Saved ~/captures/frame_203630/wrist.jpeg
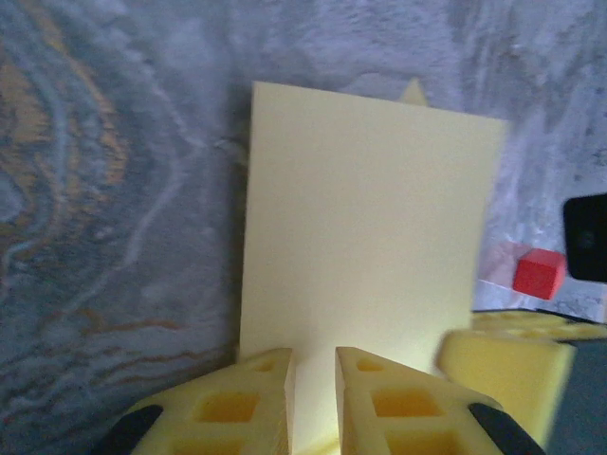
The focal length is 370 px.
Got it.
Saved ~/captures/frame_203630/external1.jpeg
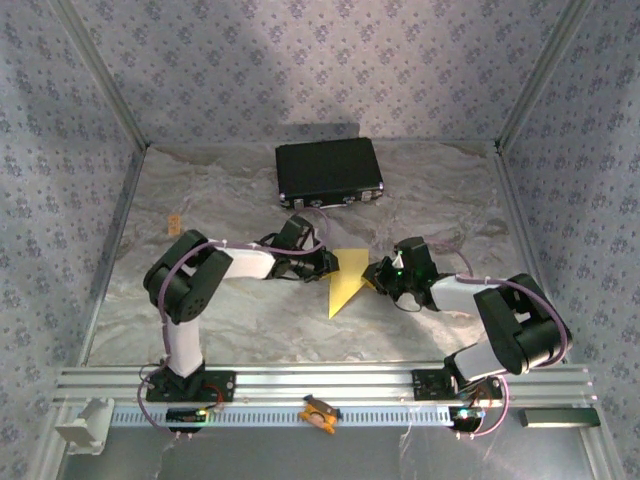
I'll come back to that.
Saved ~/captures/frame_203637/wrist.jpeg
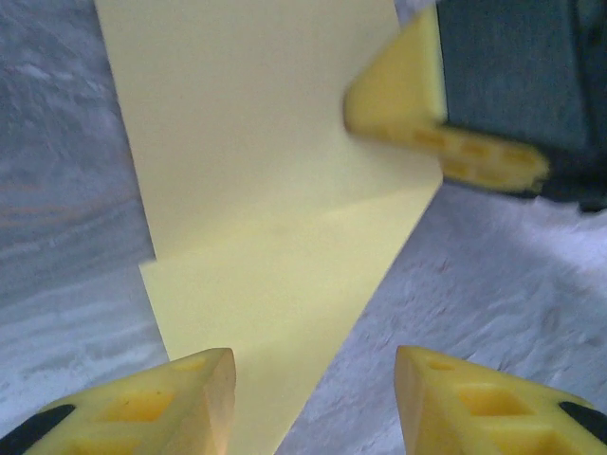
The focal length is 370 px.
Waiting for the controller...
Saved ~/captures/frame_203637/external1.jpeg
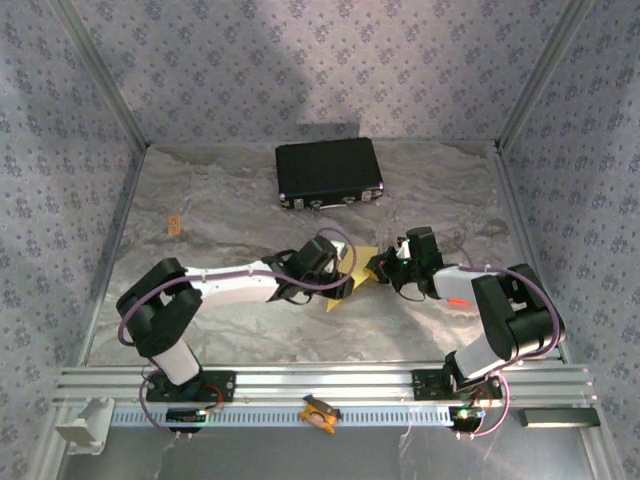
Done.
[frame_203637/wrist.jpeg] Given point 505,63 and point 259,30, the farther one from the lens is point 259,30.
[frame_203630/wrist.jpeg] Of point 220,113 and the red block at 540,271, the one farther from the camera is the red block at 540,271.
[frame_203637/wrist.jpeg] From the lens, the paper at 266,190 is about 0.131m away.
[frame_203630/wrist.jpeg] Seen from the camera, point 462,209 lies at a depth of 0.130m.
